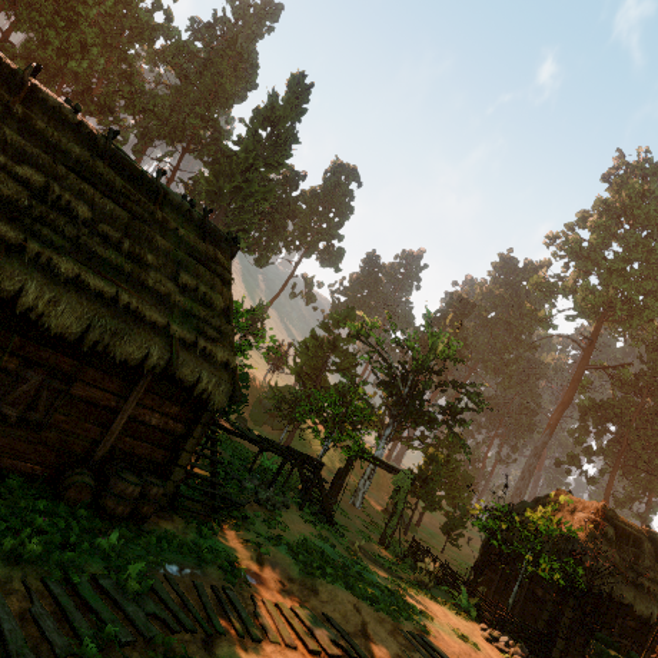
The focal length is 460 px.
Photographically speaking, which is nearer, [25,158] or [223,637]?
[223,637]

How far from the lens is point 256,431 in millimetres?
42466

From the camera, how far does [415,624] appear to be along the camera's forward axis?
13735mm

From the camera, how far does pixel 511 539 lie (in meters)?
23.0

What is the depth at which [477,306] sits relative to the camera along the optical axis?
6752cm

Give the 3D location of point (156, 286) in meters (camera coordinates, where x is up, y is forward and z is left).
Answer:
(1.09, 11.20, 4.32)

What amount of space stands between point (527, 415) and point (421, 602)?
5663cm

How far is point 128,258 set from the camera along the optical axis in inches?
431

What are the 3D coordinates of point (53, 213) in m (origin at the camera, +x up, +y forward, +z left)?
(2.48, 9.37, 5.89)

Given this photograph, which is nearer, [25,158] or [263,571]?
[25,158]

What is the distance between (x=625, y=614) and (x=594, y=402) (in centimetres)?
3954

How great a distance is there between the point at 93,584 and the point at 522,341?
6544 cm

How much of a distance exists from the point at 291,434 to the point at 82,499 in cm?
3277

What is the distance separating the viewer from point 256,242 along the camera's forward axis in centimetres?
5243

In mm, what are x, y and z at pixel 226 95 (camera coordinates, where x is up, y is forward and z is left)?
(25793, 48108, 11287)

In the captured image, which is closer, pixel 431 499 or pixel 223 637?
pixel 223 637

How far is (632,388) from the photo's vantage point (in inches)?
2187

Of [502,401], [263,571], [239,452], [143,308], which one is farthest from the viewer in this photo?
[502,401]

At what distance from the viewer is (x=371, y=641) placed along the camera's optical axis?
1067 centimetres

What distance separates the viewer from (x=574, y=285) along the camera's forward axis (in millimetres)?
61208

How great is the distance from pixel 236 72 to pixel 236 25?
12656mm

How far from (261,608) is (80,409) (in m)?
5.56

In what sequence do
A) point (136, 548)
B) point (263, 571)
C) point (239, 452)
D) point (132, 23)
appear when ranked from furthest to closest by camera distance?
1. point (132, 23)
2. point (239, 452)
3. point (263, 571)
4. point (136, 548)
